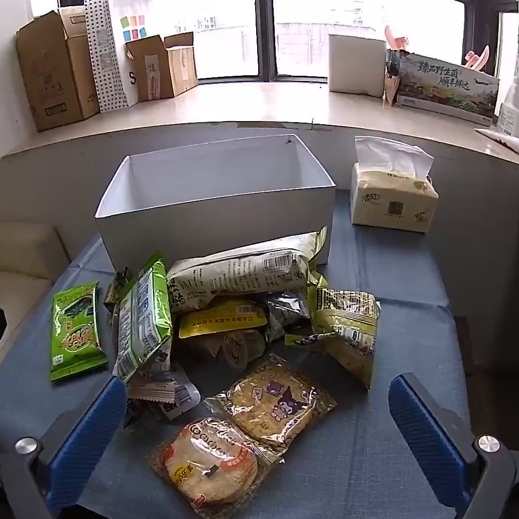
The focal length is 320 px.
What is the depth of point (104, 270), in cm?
44.7
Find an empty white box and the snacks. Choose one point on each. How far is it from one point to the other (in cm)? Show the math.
Empty white box: at (209, 229), depth ≈ 36.5 cm
Snacks: at (230, 322), depth ≈ 30.9 cm
Gap across the image ≈ 10.6 cm
Depth gap = 36.5 - 30.9 = 5.6 cm
Straight-line distance = sqrt(gap across the image^2 + depth gap^2) = sqrt(10.6^2 + 5.6^2) = 12.0 cm
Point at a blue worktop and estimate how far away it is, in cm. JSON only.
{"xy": [389, 471], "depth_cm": 23.1}
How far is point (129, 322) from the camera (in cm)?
28.7
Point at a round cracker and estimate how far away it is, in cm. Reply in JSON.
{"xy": [212, 471], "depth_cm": 22.9}
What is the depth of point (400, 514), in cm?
20.0
